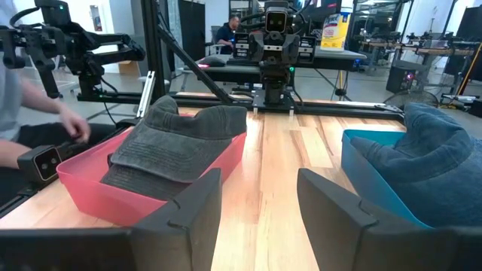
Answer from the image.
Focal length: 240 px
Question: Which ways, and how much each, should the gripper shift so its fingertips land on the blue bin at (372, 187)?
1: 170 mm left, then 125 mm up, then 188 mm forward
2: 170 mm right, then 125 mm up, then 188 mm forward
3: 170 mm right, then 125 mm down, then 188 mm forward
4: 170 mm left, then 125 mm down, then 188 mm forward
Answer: 3

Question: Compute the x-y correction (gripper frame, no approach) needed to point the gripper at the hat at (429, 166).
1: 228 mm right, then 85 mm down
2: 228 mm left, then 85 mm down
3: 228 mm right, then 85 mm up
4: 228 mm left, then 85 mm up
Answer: 1

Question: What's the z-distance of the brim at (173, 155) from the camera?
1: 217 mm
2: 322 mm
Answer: 2

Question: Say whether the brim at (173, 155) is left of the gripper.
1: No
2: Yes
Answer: 2

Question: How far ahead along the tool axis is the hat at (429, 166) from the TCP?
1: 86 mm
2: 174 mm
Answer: 2

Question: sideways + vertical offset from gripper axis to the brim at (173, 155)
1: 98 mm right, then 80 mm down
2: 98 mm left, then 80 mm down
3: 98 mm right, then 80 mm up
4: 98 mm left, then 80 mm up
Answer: 2

